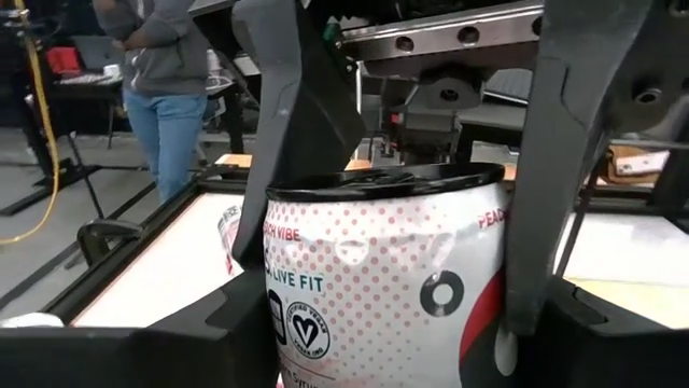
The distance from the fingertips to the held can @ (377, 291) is 53 mm.
